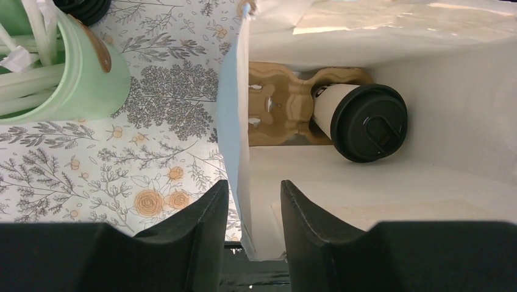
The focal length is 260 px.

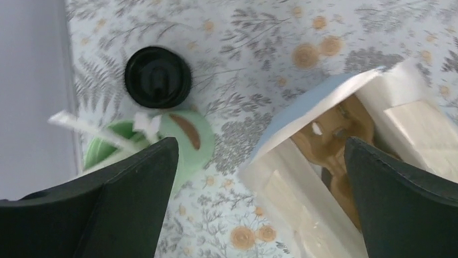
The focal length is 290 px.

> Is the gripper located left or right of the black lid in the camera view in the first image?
left
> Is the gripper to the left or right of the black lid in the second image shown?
right
